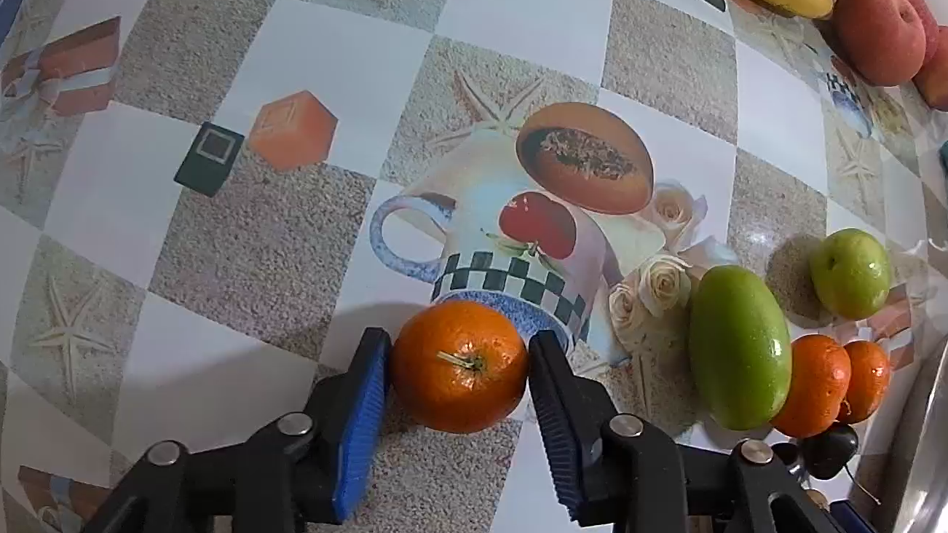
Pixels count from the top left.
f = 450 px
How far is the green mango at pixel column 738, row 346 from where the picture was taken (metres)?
0.114 metres
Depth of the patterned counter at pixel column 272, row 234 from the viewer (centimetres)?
13.6 centimetres
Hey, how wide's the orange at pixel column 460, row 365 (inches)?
1.4 inches
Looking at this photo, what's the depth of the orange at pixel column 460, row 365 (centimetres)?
10.5 centimetres
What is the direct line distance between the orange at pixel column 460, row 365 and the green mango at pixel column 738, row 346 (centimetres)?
8.6 centimetres
